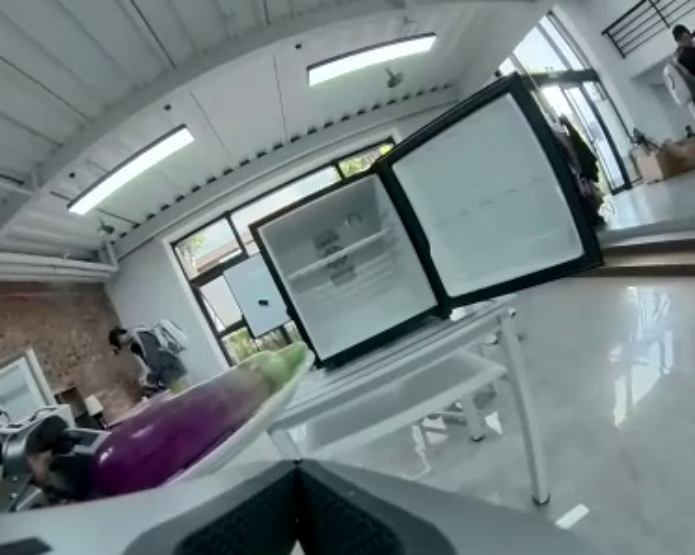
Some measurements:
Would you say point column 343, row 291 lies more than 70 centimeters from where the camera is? Yes
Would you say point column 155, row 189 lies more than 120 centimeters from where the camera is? Yes
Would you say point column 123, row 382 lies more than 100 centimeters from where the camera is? Yes
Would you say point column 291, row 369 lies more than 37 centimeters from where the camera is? No
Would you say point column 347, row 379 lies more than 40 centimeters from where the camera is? Yes
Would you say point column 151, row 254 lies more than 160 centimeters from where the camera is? Yes
